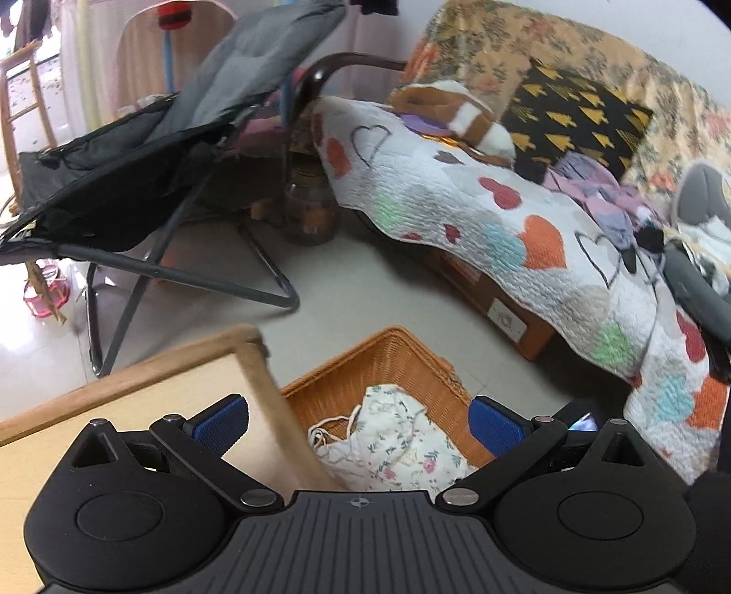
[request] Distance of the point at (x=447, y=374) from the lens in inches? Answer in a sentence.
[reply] The estimated depth of the point at (x=447, y=374) from the camera is 22.8 inches.
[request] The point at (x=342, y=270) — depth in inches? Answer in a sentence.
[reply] The distance between the lens and the point at (x=342, y=270) is 40.0 inches.
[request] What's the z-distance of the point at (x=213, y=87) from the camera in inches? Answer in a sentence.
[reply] The z-distance from the camera to the point at (x=213, y=87) is 26.3 inches.
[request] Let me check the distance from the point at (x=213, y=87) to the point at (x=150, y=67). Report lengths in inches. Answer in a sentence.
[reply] The distance separating the point at (x=213, y=87) and the point at (x=150, y=67) is roughly 67.6 inches.
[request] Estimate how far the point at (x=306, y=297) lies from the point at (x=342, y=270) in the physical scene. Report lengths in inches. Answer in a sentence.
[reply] The 3D distance between the point at (x=342, y=270) and the point at (x=306, y=297) comes to 6.0 inches.
